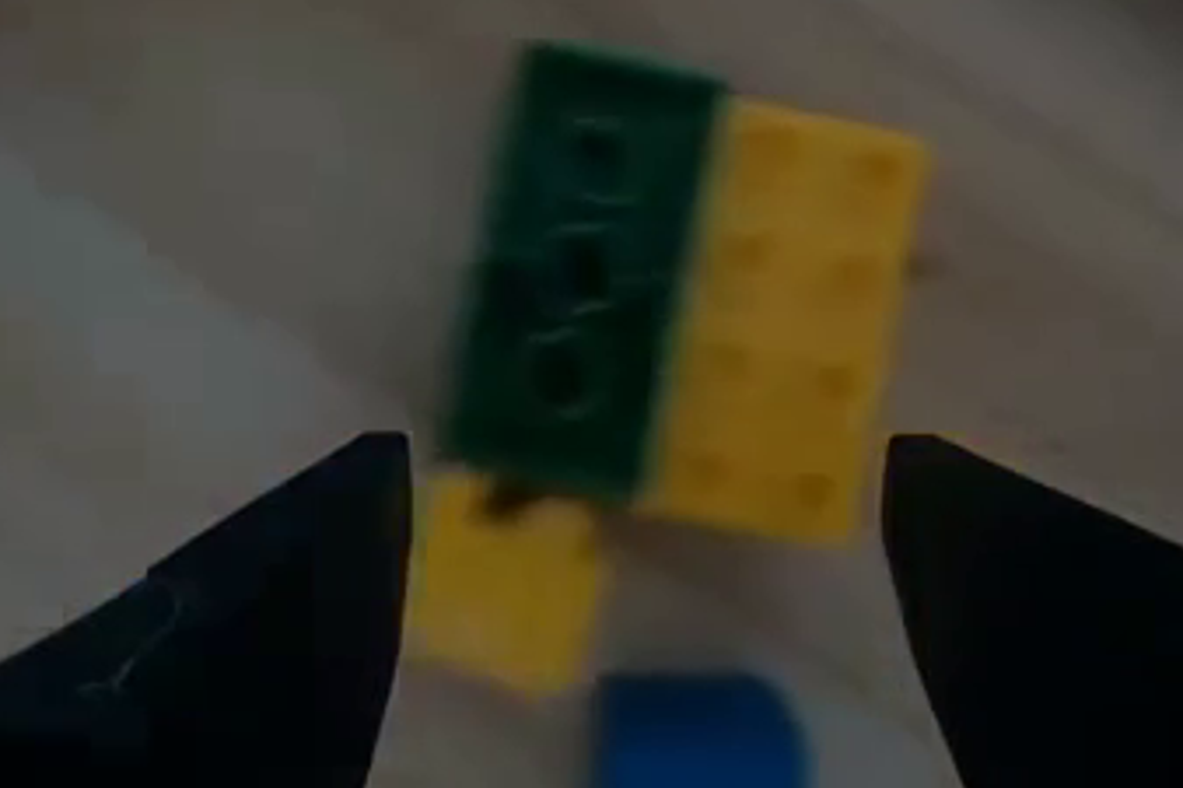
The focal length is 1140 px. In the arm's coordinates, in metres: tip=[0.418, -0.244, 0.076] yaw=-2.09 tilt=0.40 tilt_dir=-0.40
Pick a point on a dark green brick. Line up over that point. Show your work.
Dark green brick: pixel (582, 278)
Spot straight below the gripper: (639, 422)
Error right in the image ≈ -0.009 m
Error up in the image ≈ 0.021 m
Image right, in the arm's axes = (cos(yaw), sin(yaw)) = (cos(-2.09), sin(-2.09)) = (-0.496, -0.868)
Image up, in the arm's axes = (-sin(yaw), cos(yaw)) = (0.868, -0.496)
Move = error right × image right + error up × image up = -0.009 × (-0.496, -0.868) + 0.021 × (0.868, -0.496) = (0.023, -0.003) m
New position = tip + move = (0.418, -0.244) + (0.023, -0.003) = (0.441, -0.247) m
Distance to move = √(0.023² + (-0.003)²) = 0.023 m
Already lined up (within 0.02 m)? 0.023 ≥ 0.02, so no
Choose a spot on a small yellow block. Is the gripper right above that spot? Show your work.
Small yellow block: pixel (509, 590)
Spot straight below the gripper: (639, 422)
Error right in the image ≈ -0.019 m
Error up in the image ≈ -0.023 m
Image right, in the arm's axes = (cos(yaw), sin(yaw)) = (cos(-2.09), sin(-2.09)) = (-0.496, -0.868)
Image up, in the arm's axes = (-sin(yaw), cos(yaw)) = (0.868, -0.496)
Move = error right × image right + error up × image up = -0.019 × (-0.496, -0.868) + (-0.023) × (0.868, -0.496) = (-0.011, 0.028) m
New position = tip + move = (0.418, -0.244) + (-0.011, 0.028) = (0.407, -0.216) m
Distance to move = √((-0.011)² + 0.028²) = 0.030 m
Lined up (within 0.02 m)? 0.030 ≥ 0.02, so no
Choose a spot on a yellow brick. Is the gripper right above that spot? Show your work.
Yellow brick: pixel (817, 323)
Spot straight below the gripper: (639, 422)
Error right in the image ≈ 0.027 m
Error up in the image ≈ 0.015 m
Image right, in the arm's axes = (cos(yaw), sin(yaw)) = (cos(-2.09), sin(-2.09)) = (-0.496, -0.868)
Image up, in the arm's axes = (-sin(yaw), cos(yaw)) = (0.868, -0.496)
Move = error right × image right + error up × image up = 0.027 × (-0.496, -0.868) + 0.015 × (0.868, -0.496) = (0.000, -0.031) m
New position = tip + move = (0.418, -0.244) + (0.000, -0.031) = (0.418, -0.275) m
Distance to move = √(0.000² + (-0.031)²) = 0.031 m
Lined up (within 0.02 m)? 0.031 ≥ 0.02, so no
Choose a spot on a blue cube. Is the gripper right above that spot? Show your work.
Blue cube: pixel (698, 751)
Spot straight below the gripper: (639, 422)
Error right in the image ≈ 0.008 m
Error up in the image ≈ -0.046 m
Image right, in the arm's axes = (cos(yaw), sin(yaw)) = (cos(-2.09), sin(-2.09)) = (-0.496, -0.868)
Image up, in the arm's axes = (-sin(yaw), cos(yaw)) = (0.868, -0.496)
Move = error right × image right + error up × image up = 0.008 × (-0.496, -0.868) + (-0.046) × (0.868, -0.496) = (-0.044, 0.016) m
New position = tip + move = (0.418, -0.244) + (-0.044, 0.016) = (0.374, -0.228) m
Distance to move = √((-0.044)² + 0.016²) = 0.047 m
Lined up (within 0.02 m)? 0.047 ≥ 0.02, so no
